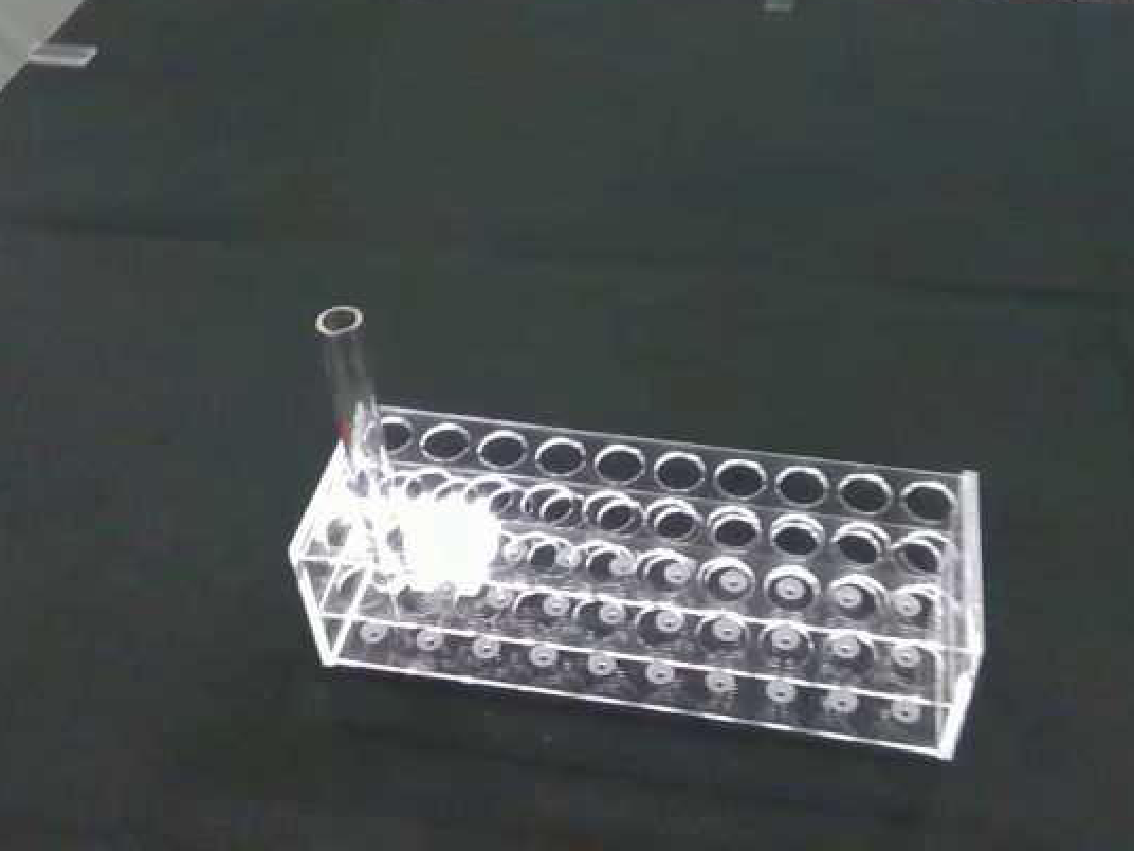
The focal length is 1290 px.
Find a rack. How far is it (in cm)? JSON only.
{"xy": [635, 576], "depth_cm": 51.5}
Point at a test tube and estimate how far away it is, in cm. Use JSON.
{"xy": [348, 392], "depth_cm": 46.8}
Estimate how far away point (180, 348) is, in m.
0.667
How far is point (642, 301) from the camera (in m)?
0.687
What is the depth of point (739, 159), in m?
0.780
